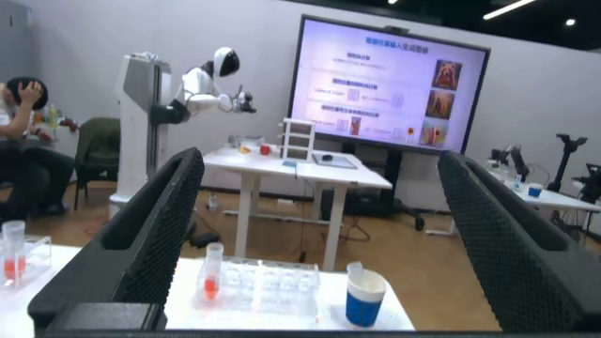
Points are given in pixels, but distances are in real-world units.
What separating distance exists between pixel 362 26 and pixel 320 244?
82.77 inches

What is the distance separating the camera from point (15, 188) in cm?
197.5

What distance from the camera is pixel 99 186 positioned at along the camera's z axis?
3.301m

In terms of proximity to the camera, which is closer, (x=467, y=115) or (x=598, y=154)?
(x=467, y=115)

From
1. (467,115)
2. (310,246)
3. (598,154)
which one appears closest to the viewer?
(310,246)

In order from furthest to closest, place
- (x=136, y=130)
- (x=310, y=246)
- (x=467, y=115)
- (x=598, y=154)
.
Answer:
(x=598, y=154) > (x=467, y=115) > (x=310, y=246) > (x=136, y=130)

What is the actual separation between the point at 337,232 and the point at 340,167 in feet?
1.574

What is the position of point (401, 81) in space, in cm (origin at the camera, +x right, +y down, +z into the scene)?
(104.2, -91.8, 306.3)

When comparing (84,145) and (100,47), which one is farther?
(100,47)

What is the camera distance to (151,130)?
2.172m

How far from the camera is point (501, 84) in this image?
332.0 centimetres

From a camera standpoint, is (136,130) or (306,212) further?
(306,212)

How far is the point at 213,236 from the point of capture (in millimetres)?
2360

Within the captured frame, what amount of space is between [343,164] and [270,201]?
1467 mm

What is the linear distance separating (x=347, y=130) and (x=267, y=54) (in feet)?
3.953

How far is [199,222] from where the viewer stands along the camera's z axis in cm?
271.3

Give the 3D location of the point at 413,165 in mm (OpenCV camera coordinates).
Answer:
(1362, -78, 3586)

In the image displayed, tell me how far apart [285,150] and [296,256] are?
0.809m

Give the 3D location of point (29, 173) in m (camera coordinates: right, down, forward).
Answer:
(-1.774, 0.006, 1.993)

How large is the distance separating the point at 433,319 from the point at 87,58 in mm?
3928

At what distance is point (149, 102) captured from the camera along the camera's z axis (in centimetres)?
210.8

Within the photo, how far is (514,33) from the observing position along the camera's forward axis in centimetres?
441.8

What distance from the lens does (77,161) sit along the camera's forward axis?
2.745 m
